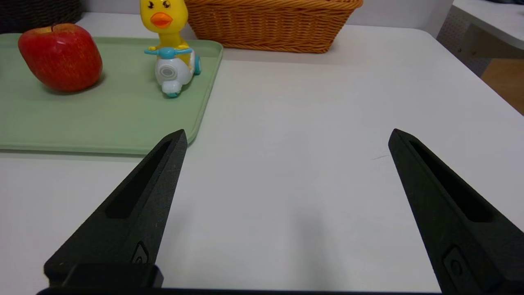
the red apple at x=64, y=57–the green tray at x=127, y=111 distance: 9 centimetres.
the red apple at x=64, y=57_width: 8 centimetres.
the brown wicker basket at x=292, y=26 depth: 41 centimetres.
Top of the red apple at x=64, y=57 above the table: 7 centimetres.
